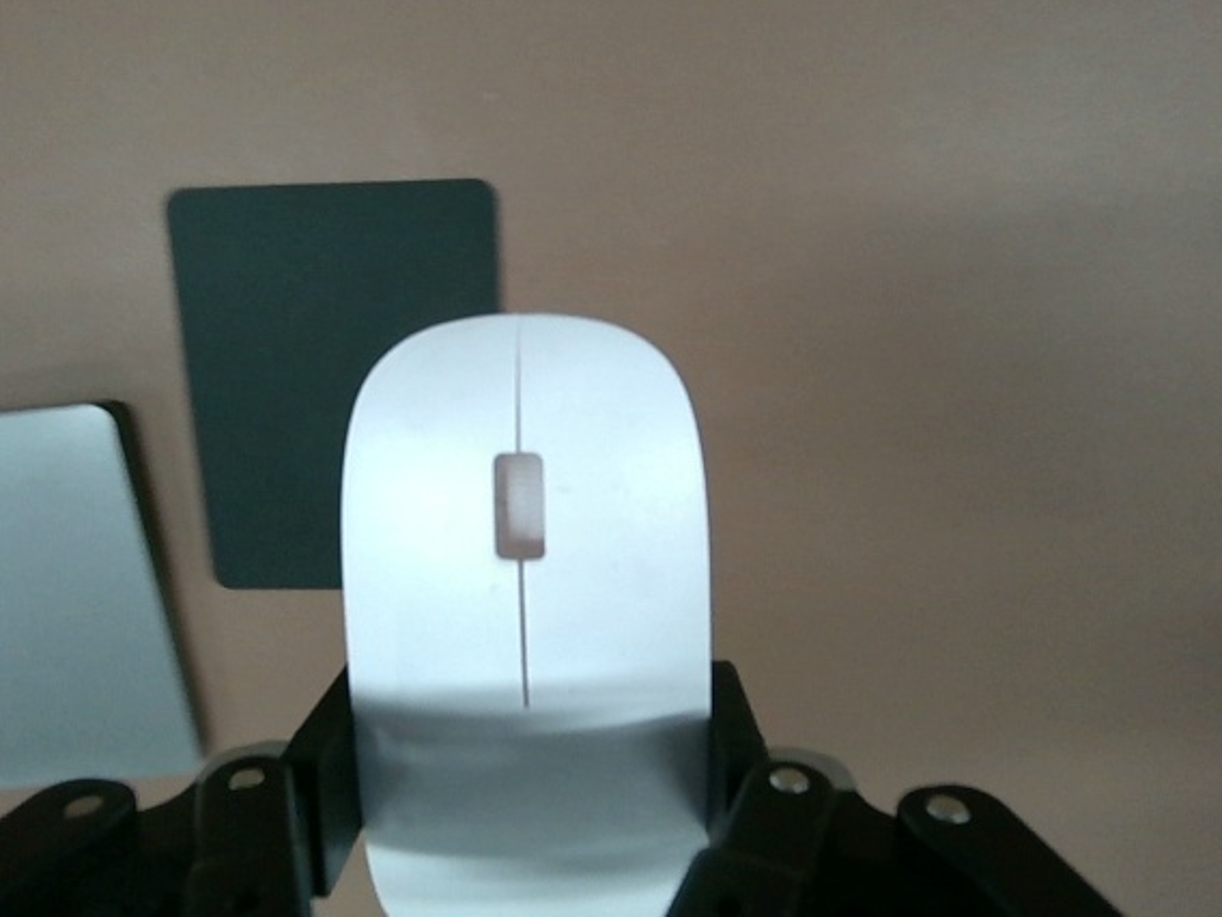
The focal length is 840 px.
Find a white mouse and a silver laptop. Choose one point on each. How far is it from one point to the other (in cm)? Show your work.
White mouse: at (526, 528), depth ~ 12.9 cm
Silver laptop: at (37, 659), depth ~ 44.9 cm
Offset across the image ~ 31.4 cm
Depth offset = 44.9 - 12.9 = 32.0 cm
Total distance = sqrt(offset across the image**2 + depth offset**2) = sqrt(31.4**2 + 32.0**2) = 44.8 cm
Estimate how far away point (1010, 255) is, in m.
0.39
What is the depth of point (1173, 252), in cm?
39.1
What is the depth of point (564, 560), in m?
0.13
